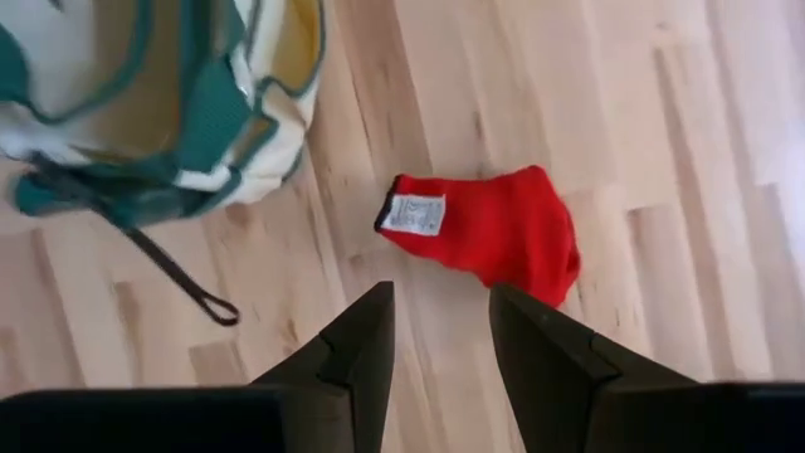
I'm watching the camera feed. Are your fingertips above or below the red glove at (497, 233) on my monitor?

In the picture, the fingertips are below the red glove at (497, 233).

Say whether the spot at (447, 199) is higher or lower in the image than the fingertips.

In the image, the spot at (447, 199) appears higher than the fingertips.

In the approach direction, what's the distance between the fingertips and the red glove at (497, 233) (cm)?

Approx. 13.8 centimeters.

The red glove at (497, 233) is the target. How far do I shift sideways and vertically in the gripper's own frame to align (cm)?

Move the gripper 4.2 centimeters right and 3.6 centimeters down.

